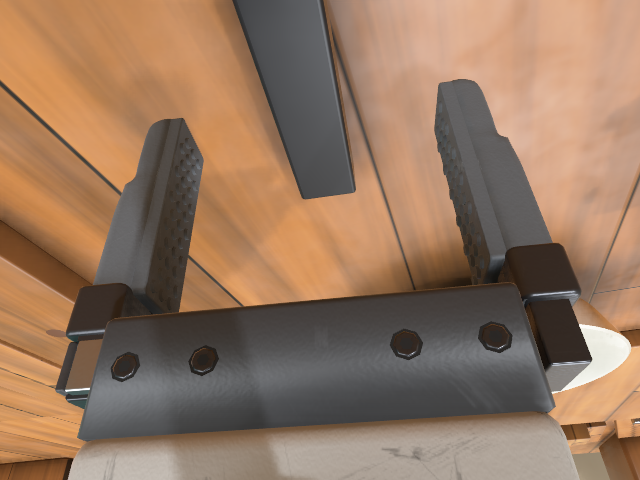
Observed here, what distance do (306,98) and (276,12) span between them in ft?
0.116

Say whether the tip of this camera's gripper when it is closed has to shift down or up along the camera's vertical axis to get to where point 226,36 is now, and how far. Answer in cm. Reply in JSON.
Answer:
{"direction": "up", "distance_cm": 4.7}

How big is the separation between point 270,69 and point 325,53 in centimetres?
2.0

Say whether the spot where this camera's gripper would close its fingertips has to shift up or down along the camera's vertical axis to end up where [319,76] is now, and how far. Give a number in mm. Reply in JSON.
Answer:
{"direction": "up", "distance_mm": 26}

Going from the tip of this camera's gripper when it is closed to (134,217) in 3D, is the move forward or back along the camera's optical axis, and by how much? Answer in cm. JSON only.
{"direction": "back", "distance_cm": 2.4}

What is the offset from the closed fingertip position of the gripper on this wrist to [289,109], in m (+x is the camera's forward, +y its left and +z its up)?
(0.048, 0.010, 0.018)

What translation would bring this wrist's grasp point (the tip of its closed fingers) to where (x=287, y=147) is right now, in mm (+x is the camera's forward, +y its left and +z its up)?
(66, 12, 7)

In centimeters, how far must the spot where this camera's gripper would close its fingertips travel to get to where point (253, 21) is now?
4.5

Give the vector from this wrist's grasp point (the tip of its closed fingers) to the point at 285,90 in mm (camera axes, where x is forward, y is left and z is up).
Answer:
(40, 11, 23)

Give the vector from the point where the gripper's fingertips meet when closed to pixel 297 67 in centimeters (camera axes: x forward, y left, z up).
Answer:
(3.1, 0.6, 2.8)

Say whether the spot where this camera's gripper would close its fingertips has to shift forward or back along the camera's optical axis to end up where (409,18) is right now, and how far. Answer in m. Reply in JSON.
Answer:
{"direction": "forward", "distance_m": 0.045}

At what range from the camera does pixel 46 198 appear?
25.1cm

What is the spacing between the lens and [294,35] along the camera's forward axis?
0.482 feet

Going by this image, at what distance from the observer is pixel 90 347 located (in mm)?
83

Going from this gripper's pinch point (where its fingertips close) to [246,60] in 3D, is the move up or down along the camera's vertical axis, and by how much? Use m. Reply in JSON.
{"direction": "up", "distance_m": 0.041}

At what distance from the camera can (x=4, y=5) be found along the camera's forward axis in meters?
0.162

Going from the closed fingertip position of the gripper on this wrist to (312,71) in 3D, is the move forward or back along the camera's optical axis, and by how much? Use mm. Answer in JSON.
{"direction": "forward", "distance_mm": 33}

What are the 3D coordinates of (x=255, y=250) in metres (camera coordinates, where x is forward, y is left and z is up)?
(0.301, 0.044, -0.007)

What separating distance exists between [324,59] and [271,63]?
0.061 feet

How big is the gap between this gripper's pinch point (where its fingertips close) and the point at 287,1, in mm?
43
